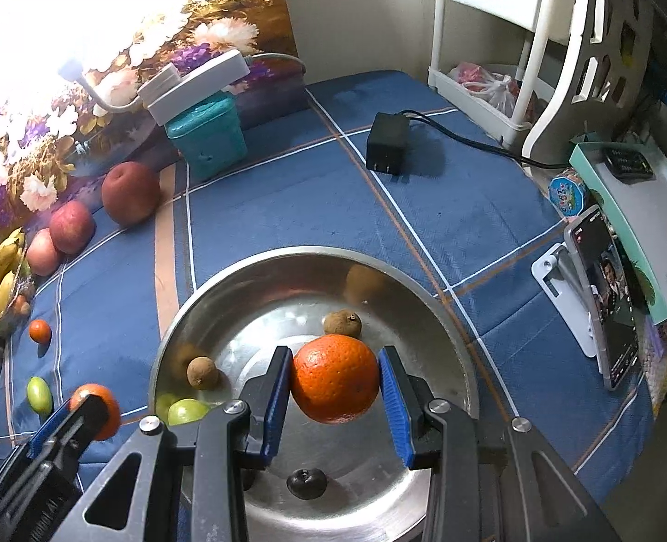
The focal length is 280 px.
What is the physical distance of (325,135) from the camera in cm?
32.2

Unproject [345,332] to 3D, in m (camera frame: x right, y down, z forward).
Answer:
(0.008, 0.043, 0.191)

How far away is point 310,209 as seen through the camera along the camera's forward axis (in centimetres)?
26.7

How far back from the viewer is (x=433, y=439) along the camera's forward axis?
66mm

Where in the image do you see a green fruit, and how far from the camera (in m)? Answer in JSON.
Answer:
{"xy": [186, 410], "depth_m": 0.160}

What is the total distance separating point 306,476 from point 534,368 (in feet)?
0.643

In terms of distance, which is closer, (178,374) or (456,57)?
(178,374)

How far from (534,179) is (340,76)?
0.350 metres

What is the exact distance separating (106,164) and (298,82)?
0.294 metres

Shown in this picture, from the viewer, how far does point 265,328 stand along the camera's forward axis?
0.714 ft

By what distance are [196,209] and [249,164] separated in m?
0.083

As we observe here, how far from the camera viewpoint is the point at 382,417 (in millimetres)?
181

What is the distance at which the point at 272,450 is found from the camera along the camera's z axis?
6.7 cm

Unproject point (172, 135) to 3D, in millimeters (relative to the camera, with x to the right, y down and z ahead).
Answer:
(-169, -145, 239)

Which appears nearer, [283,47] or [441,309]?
[441,309]

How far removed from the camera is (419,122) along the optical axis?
32.6cm

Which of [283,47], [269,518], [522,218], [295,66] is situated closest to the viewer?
[269,518]

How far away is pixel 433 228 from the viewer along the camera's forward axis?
247mm
